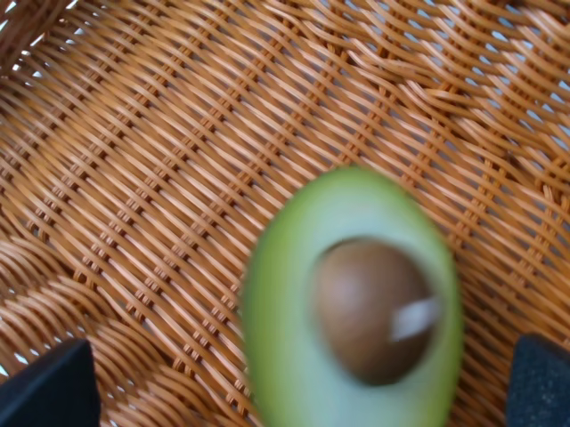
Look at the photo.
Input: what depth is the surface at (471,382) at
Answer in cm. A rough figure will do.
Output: I'd say 17 cm.
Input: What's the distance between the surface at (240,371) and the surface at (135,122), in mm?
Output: roughly 106 mm
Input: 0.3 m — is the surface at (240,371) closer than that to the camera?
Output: Yes.
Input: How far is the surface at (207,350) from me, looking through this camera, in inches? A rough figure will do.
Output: Estimated at 7 in.
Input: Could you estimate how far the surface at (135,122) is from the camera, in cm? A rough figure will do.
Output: It's about 22 cm away.
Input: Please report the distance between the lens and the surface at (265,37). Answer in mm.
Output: I'd say 219 mm.
